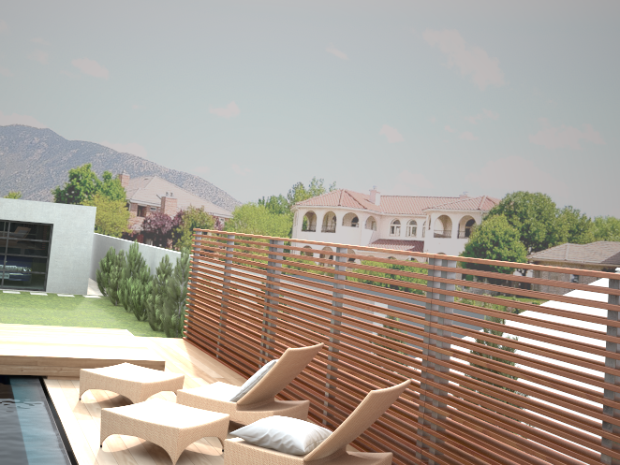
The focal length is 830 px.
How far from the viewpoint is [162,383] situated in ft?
26.6

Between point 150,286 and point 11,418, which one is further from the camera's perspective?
point 150,286

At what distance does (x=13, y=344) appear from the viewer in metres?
9.50

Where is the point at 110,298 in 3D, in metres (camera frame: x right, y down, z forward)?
(-5.67, 1.88, 23.42)

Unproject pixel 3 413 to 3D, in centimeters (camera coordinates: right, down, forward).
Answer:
(-272, 160, 737)

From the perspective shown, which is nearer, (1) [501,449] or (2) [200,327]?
(1) [501,449]

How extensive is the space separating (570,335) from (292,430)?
928 cm

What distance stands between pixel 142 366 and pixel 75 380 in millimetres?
748

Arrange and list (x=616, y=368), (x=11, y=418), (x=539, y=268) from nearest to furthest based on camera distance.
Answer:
(x=616, y=368)
(x=539, y=268)
(x=11, y=418)

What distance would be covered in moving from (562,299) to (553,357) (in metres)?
0.35

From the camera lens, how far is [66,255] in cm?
2570

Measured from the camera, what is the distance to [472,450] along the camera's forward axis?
5.86 meters

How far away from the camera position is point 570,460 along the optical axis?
5123 millimetres

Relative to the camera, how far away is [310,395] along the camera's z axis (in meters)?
8.59

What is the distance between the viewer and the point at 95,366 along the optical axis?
9.17 m

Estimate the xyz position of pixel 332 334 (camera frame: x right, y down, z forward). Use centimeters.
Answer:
(21, 96, 805)

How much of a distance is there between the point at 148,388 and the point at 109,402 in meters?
0.54

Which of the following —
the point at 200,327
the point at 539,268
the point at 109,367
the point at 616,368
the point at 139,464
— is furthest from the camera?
the point at 200,327

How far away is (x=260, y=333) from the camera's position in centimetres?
990

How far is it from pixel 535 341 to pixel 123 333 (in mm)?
6963

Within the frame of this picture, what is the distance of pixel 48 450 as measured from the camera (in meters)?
6.39

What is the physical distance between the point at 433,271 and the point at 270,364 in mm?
1740
